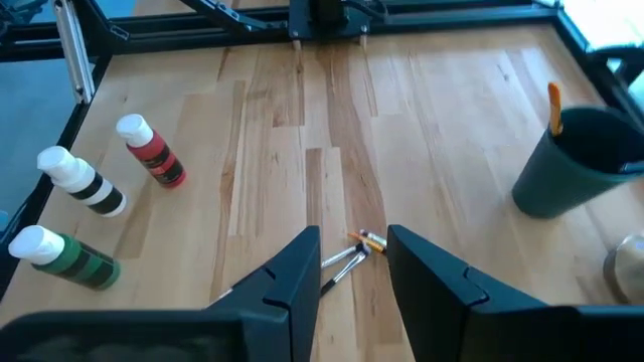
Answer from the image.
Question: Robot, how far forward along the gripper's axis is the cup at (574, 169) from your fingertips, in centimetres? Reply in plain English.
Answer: 15.9 cm in the pointing direction.

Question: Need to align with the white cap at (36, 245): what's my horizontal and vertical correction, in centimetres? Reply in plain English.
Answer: Move 24.2 cm left and 8.2 cm down.

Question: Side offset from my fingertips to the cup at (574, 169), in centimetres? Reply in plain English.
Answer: Looks like 19.3 cm right.

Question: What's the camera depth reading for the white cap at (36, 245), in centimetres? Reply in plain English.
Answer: Maybe 25.4 cm.

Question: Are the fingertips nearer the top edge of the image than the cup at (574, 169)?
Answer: No.

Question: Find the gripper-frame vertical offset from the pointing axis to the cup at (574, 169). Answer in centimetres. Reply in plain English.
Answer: Shift 3.0 cm down.

